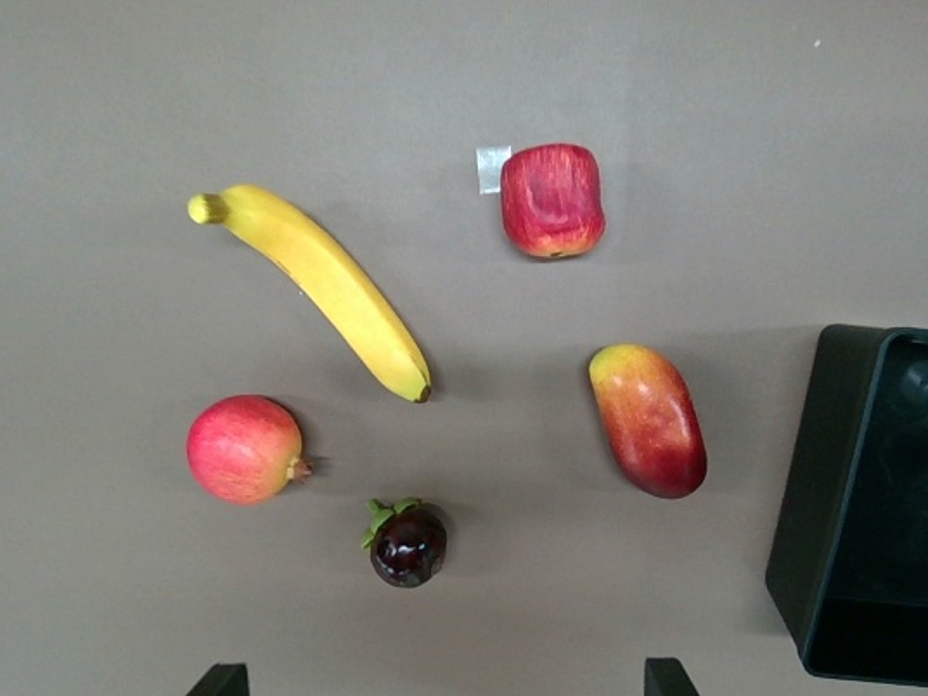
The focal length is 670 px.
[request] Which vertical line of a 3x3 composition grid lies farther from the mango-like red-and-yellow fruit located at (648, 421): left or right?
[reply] Left
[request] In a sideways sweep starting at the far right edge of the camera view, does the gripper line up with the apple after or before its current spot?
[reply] Before
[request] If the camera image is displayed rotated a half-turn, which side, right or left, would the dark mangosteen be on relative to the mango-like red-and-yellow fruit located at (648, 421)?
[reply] Right
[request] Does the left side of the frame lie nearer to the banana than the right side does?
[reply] Yes
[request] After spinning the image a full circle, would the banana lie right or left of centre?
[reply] Left
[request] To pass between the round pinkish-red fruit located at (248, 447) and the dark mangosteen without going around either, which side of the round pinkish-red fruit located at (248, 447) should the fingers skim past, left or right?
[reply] Right
